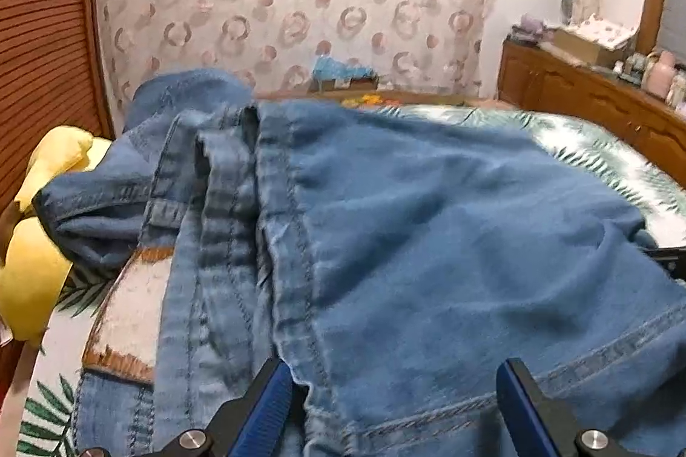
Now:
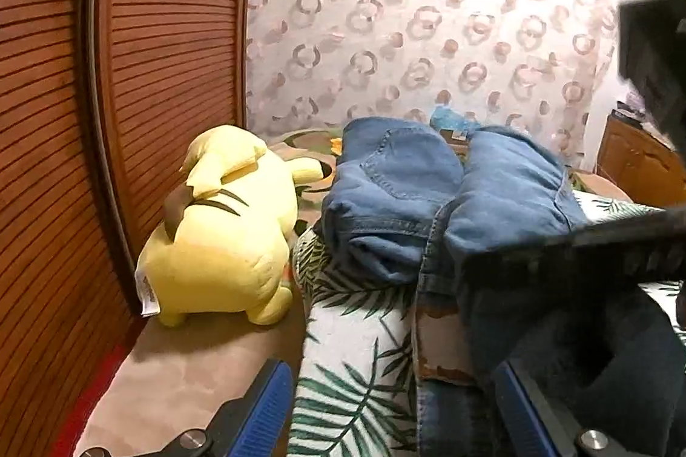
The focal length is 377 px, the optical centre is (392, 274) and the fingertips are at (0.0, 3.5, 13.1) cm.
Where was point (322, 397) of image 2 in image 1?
[37, 420]
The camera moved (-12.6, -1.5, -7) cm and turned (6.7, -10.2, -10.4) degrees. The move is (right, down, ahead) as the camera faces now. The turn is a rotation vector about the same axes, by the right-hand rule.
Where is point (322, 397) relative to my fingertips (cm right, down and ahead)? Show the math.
Same point in image 1: (37, 420)
Lens distortion: too large to triangulate
Depth ≈ 20.3 cm
Right of the camera ≈ -4.0 cm
Down from the camera ≈ 7.0 cm
Offset = (right, down, depth) − fingertips = (-4.0, 7.0, 20.3) − (0.0, 3.5, 13.1) = (-4.0, 3.5, 7.2) cm
Between the fingers? no
